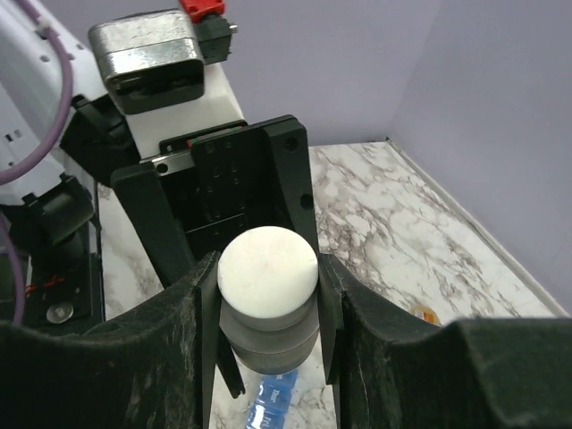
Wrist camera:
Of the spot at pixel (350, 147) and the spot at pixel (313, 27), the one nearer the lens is the spot at pixel (313, 27).
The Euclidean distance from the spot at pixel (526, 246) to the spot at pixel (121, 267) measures 0.736 meters.
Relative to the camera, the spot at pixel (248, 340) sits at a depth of 0.140 meters.
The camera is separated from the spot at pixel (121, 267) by 0.520 meters.
